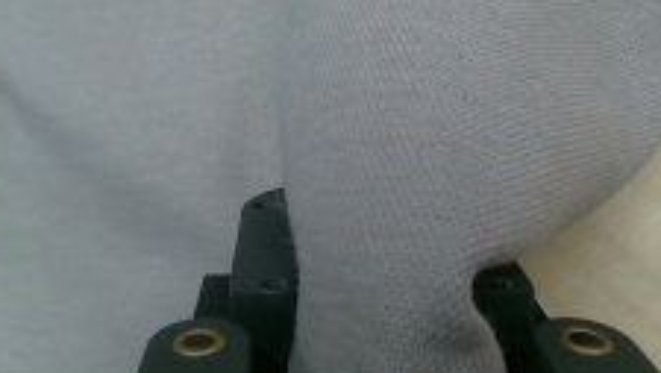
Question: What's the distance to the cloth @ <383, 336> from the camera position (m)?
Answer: roughly 0.074 metres

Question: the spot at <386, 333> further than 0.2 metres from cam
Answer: no

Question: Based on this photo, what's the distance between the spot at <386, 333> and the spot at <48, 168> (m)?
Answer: roughly 0.132 metres

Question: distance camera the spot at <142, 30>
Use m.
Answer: roughly 0.166 metres

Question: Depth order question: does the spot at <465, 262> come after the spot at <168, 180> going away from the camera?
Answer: no

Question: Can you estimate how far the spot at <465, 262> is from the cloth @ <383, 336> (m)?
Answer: roughly 0.014 metres

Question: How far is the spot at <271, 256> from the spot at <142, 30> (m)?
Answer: roughly 0.101 metres

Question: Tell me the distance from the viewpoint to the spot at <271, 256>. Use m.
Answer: roughly 0.088 metres

